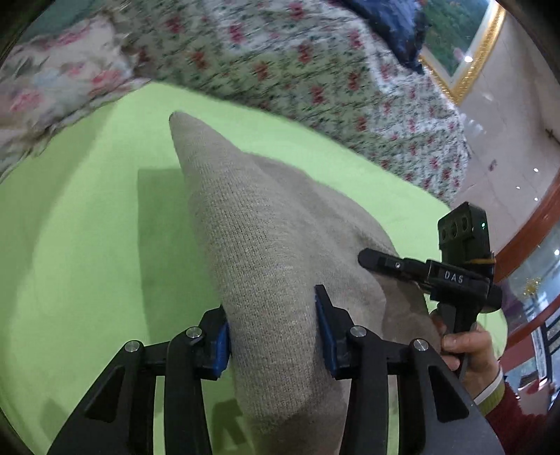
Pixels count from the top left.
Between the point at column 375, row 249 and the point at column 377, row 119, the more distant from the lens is the point at column 377, row 119.
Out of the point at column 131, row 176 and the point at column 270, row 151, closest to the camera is the point at column 131, row 176.
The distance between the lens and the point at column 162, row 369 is 0.063 meters.
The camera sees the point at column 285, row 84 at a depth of 0.392 meters.
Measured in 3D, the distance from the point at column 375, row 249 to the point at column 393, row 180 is 0.513 meters.
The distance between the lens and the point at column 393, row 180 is 0.591 meters.
